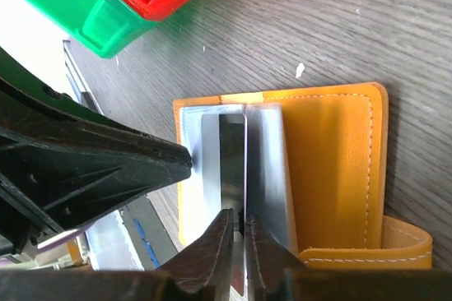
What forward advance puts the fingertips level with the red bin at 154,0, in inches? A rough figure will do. 3 inches
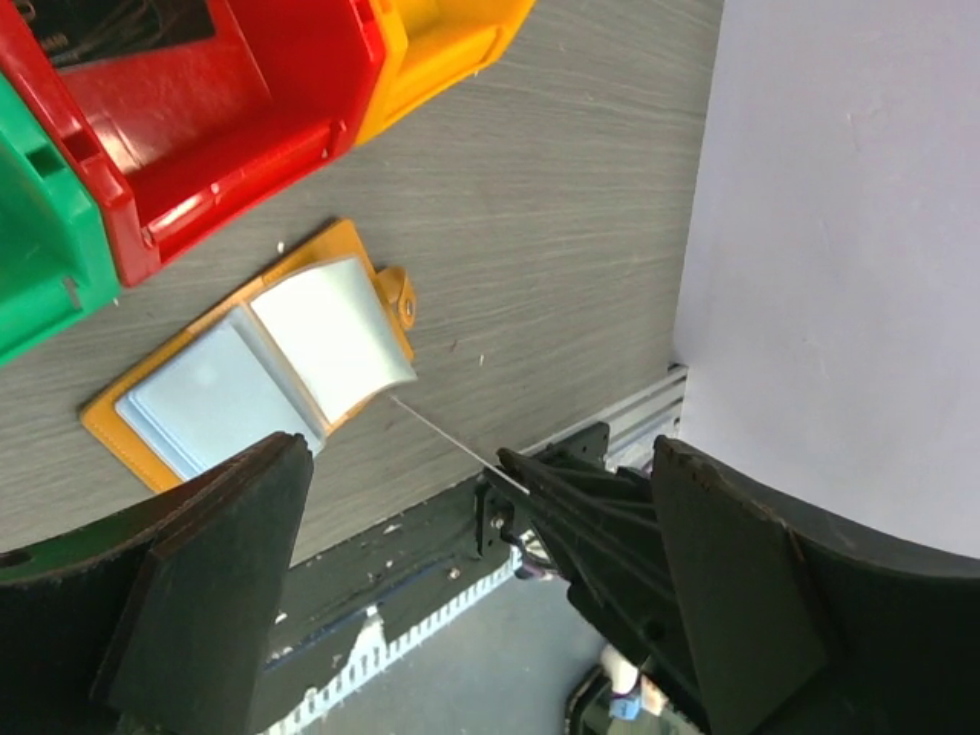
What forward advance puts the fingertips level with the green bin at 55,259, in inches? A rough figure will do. 3 inches
